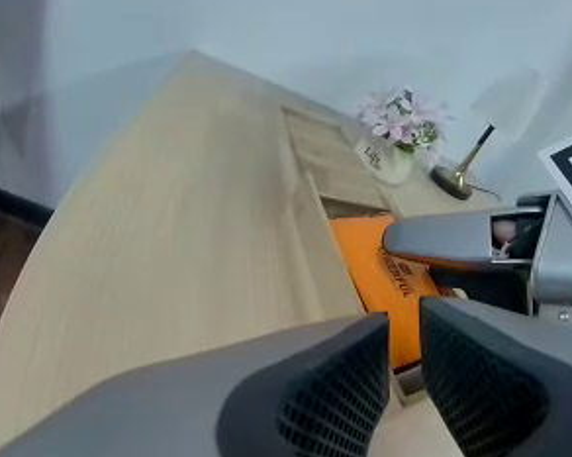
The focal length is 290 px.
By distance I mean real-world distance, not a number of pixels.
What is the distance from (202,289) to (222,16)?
621mm

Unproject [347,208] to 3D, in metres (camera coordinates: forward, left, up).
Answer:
(0.316, -0.064, 0.020)

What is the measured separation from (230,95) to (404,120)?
0.338 m

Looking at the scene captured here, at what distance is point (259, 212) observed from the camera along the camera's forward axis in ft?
1.187

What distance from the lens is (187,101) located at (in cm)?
47.5

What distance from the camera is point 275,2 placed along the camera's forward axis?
579 millimetres

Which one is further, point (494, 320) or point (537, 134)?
point (537, 134)

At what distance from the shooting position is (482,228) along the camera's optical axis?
0.143 meters

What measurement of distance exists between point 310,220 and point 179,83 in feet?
1.313

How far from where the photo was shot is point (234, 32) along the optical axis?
62.5 centimetres

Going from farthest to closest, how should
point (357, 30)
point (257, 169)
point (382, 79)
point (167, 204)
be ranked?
point (382, 79) → point (357, 30) → point (257, 169) → point (167, 204)

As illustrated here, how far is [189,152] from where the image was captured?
0.389 m

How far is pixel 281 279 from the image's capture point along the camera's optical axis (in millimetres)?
302

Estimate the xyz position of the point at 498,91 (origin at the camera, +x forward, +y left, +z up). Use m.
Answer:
(0.507, -0.474, 0.311)

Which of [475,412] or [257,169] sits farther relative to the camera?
[257,169]

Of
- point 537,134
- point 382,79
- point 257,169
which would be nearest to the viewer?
point 257,169

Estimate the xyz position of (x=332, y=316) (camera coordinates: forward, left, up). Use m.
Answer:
(0.223, -0.031, -0.066)

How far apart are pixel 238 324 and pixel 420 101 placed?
1.434ft

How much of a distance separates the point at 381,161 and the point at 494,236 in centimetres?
41.6

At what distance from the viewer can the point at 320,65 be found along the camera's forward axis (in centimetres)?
68.2

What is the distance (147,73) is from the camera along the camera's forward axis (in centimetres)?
67.9

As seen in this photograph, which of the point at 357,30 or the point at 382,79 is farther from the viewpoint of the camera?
the point at 382,79

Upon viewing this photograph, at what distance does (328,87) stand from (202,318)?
2.172 feet
